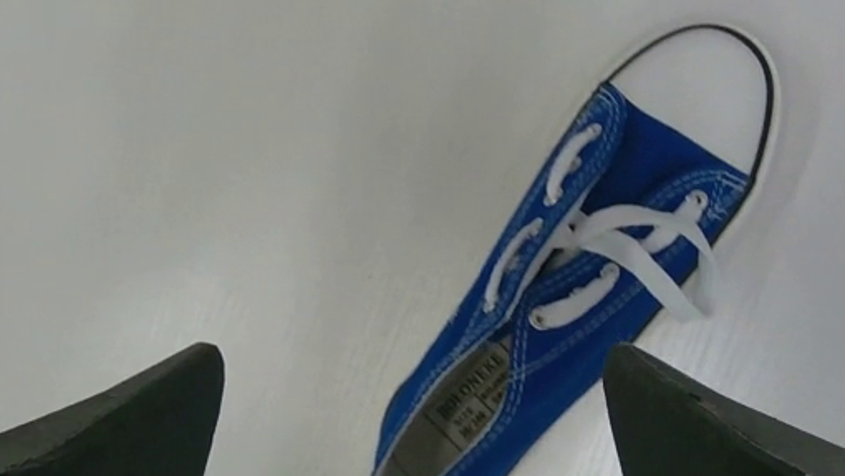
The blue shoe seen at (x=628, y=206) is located 140 mm from the end effector's fingertips.
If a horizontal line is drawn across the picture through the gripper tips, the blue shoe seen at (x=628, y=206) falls above it.
